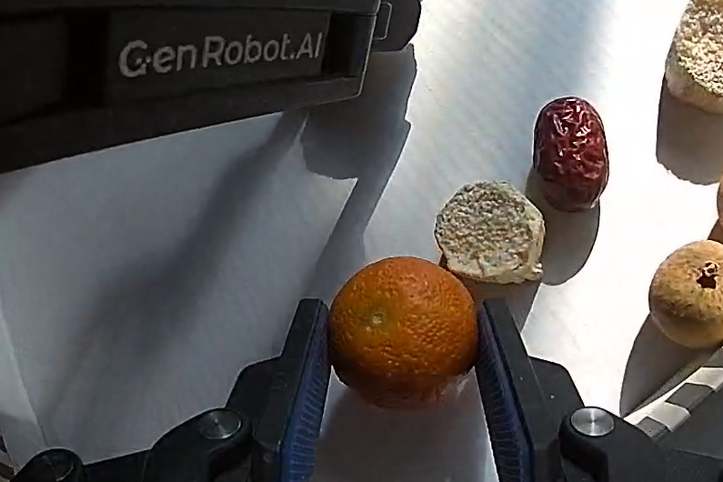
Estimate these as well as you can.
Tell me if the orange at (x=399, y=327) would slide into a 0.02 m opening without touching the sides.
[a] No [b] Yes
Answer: a
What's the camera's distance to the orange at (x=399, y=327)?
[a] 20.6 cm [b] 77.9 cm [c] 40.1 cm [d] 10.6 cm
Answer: d
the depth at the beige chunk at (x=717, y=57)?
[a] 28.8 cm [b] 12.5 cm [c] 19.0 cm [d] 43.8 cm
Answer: b
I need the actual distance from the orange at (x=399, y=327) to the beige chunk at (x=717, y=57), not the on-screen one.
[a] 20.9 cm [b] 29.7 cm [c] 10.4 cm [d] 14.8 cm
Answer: c
